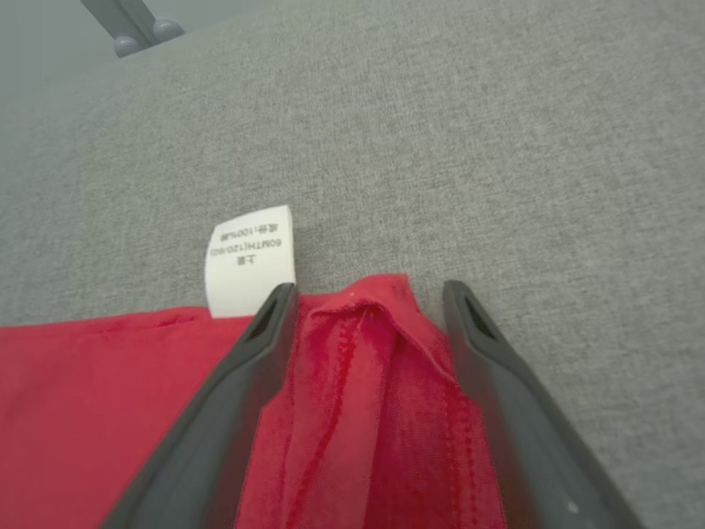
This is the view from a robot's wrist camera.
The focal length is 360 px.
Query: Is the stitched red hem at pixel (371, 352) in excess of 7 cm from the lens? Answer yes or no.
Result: yes
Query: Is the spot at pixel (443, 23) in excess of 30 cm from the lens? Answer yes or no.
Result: no
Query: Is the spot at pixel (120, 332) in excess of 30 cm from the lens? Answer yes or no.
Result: no
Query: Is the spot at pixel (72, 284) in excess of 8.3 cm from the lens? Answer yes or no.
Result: yes
